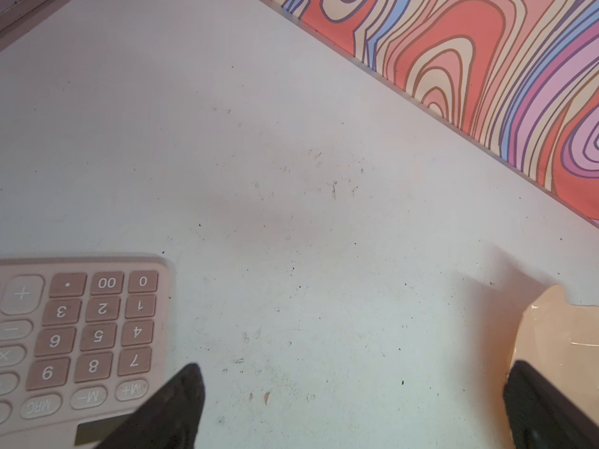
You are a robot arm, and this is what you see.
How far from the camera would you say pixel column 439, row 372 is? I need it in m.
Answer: 0.327 meters
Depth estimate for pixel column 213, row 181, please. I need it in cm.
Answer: 32.1 centimeters
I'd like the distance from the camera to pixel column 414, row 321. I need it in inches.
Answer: 13.3 inches
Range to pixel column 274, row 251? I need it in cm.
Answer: 31.7 centimeters
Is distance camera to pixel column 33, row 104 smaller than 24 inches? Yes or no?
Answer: Yes
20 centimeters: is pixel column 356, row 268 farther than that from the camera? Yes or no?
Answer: Yes
